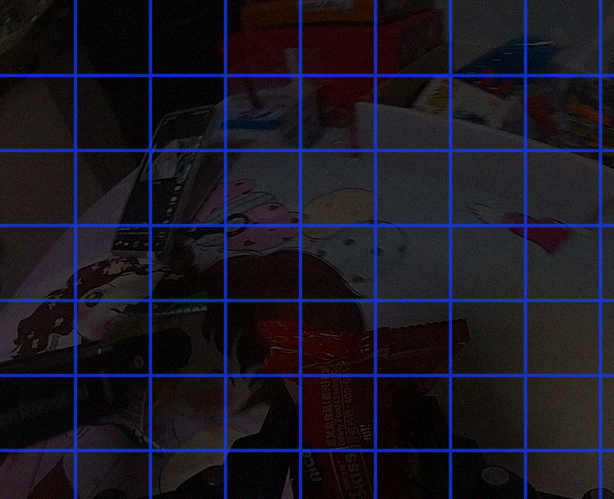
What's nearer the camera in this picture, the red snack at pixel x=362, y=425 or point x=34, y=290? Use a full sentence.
For the red snack at pixel x=362, y=425 versus point x=34, y=290, closer to the camera is the red snack at pixel x=362, y=425.
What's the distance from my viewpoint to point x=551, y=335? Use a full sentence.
Measured from the camera, point x=551, y=335 is 187 millimeters away.
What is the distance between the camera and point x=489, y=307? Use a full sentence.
The photo places point x=489, y=307 at a depth of 211 millimeters.
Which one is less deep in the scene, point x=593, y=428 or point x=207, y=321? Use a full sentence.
Between point x=593, y=428 and point x=207, y=321, the one closer to the camera is point x=593, y=428.
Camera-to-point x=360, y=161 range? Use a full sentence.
Point x=360, y=161 has a depth from the camera of 350 millimeters.
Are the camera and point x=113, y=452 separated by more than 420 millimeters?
No
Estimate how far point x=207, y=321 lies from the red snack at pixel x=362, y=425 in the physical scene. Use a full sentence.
In the real scene, the red snack at pixel x=362, y=425 and point x=207, y=321 are separated by 176 millimeters, point to point.
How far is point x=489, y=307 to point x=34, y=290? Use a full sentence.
From point x=489, y=307 to point x=34, y=290 it is 429 millimeters.
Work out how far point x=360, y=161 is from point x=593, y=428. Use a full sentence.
The vector from point x=360, y=161 to point x=593, y=428 has a length of 296 millimeters.
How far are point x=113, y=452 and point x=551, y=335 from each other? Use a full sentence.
The vector from point x=113, y=452 to point x=551, y=335 has a length of 291 millimeters.
